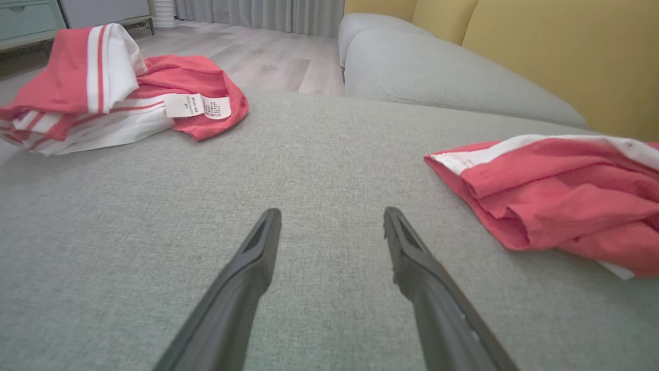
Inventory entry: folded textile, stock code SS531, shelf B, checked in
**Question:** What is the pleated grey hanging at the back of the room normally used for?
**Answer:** covering a window

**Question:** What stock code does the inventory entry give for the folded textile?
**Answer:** The stock code given is SS531.

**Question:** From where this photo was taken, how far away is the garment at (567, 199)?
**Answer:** 16.4 centimeters

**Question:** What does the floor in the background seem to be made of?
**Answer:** It seems to be made of wood or wood-look planks.

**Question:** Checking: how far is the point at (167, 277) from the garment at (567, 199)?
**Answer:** 24.9 centimeters

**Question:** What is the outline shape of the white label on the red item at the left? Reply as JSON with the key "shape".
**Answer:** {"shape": "rectangular"}

